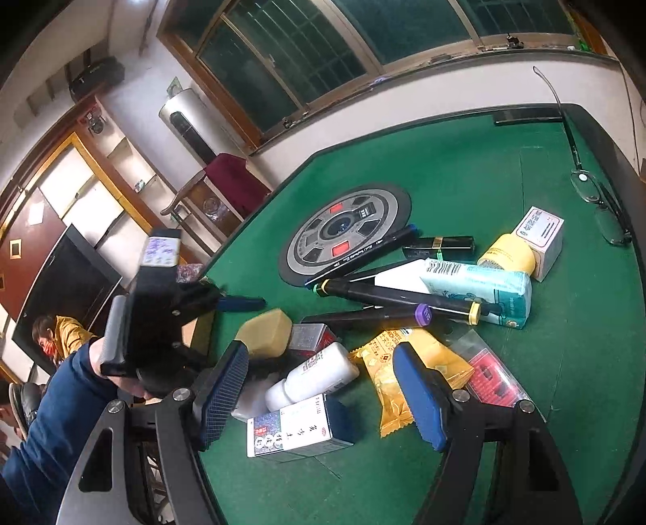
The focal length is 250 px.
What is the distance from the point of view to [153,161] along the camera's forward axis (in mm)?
1583

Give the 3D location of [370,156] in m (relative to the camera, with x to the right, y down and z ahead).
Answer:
(0.119, -0.286, 0.523)

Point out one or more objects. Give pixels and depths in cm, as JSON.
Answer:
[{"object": "white plastic bottle", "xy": [319, 373], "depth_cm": 17.5}]

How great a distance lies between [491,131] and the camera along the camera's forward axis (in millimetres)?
313

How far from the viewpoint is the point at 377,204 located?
0.356 m

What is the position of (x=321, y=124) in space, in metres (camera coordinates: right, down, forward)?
(0.015, -1.027, 1.432)

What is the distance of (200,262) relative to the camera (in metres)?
2.069

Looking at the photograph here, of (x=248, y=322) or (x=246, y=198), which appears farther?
(x=246, y=198)

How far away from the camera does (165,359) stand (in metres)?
0.157

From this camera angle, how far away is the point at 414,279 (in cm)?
19.2

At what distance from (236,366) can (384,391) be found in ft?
0.308

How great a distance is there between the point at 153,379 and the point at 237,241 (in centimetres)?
54.3

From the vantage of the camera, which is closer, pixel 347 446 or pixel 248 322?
pixel 347 446

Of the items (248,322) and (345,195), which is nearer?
(248,322)

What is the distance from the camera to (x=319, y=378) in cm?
17.3

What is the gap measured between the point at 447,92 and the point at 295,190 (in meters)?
0.954

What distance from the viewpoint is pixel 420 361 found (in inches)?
3.61

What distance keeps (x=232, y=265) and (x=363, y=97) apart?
1.228 m
